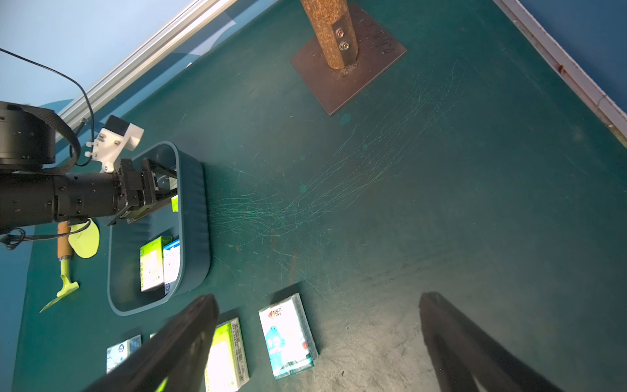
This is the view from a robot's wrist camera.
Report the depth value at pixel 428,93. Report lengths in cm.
30.5 centimetres.

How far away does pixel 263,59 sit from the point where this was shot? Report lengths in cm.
43.7 centimetres.

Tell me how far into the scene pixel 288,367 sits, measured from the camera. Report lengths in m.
0.264 metres.

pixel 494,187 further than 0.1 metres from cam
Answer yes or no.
Yes.

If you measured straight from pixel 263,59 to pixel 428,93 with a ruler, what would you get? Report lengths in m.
0.312 metres.

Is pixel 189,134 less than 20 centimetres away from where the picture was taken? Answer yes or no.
No.

